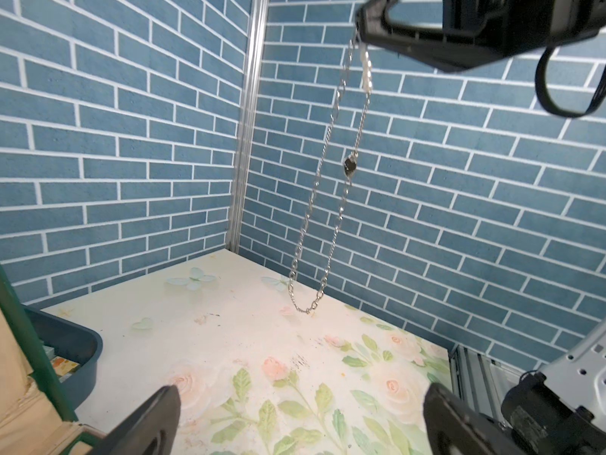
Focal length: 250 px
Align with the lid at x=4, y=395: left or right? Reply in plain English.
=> Measured against the claw, the lid at x=4, y=395 lies left.
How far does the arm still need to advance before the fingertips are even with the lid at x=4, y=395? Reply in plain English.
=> Depth-wise, along the approach, the lid at x=4, y=395 lies in front of the fingers by 3.0 in.
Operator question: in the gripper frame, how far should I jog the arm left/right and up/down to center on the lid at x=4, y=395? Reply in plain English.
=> Aligning the claw with the lid at x=4, y=395 in gripper coordinates takes 10.0 in to the left and 4.6 in down.
